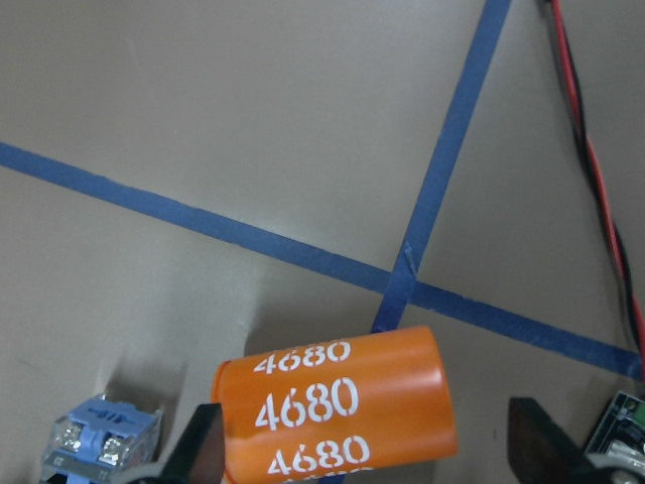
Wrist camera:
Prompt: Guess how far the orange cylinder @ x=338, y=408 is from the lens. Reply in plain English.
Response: The photo places the orange cylinder @ x=338, y=408 at a depth of 152 mm.

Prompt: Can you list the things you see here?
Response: I can see an orange cylinder printed with 4680, crossing strips of blue tape, a pale blue connector-like block with metal screws, a red and black wire pair, part of a green circuit board, and two dark gripper fingertips.

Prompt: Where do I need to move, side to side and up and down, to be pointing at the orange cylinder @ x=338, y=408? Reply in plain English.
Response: Lining the jaws up with the orange cylinder @ x=338, y=408 requires a translation of 8 mm to the left and 5 mm up.

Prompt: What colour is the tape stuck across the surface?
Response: The tape is blue.

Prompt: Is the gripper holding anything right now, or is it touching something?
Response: It isn't clearly holding anything; its dark fingertips are apart, though the left one appears very close to the orange cylinder and may be touching it.

